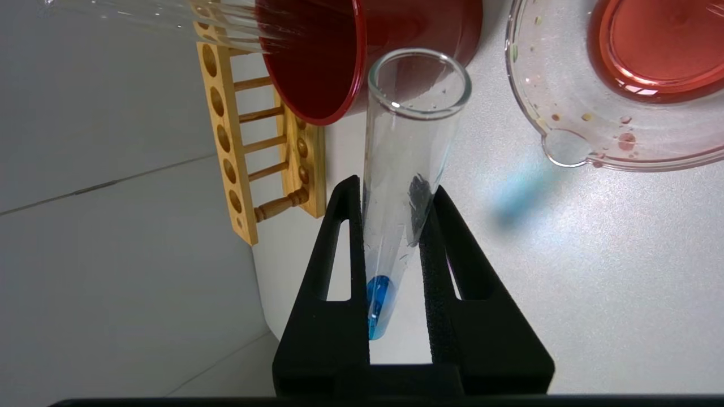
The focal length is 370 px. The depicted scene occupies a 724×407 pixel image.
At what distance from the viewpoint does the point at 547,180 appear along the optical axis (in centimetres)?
19.2

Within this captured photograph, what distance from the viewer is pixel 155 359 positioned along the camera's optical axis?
595 mm

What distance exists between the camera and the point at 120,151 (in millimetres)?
434

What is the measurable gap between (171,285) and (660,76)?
24.14 inches

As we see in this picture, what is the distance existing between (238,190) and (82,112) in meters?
0.232

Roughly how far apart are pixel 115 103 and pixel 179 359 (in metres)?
0.446

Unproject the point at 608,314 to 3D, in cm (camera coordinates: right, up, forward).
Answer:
(13.2, -6.0, 19.1)

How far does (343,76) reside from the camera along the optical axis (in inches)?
7.81

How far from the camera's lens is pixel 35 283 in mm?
431

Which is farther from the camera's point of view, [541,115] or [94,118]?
[94,118]

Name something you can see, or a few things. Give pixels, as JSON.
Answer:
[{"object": "glass beaker", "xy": [565, 153]}]

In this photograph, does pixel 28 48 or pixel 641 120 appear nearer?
pixel 641 120

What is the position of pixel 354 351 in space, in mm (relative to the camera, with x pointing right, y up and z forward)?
(-1, -30, 71)

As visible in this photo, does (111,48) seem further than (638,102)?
Yes

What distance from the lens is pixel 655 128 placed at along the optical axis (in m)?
0.145

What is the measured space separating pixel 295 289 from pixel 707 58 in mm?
497

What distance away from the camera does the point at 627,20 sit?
0.144 meters

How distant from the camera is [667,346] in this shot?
0.174 metres
